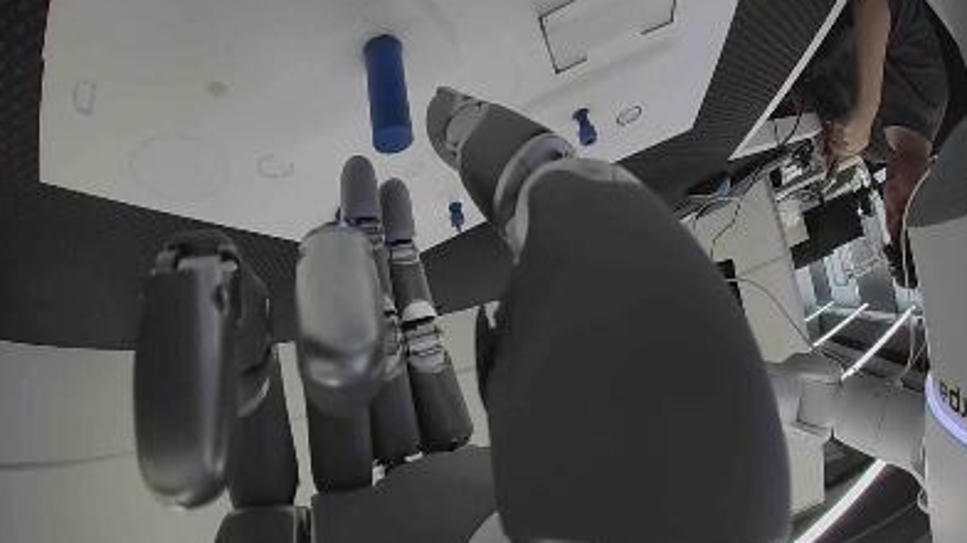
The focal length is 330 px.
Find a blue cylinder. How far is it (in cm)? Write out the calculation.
Location: (381, 55)
Endpoints: (382, 38), (394, 151)
Span in pixels = √((394 − 382)² + (151 − 38)²) = 114 px
Actual span ≈ 4.1 cm
Depth = focal length × actual span ÷ span in pixels = 330 × 4.1 ÷ 114 = 11.9 cm
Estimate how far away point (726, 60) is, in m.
0.21
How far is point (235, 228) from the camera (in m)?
0.23
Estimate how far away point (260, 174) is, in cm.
18.5
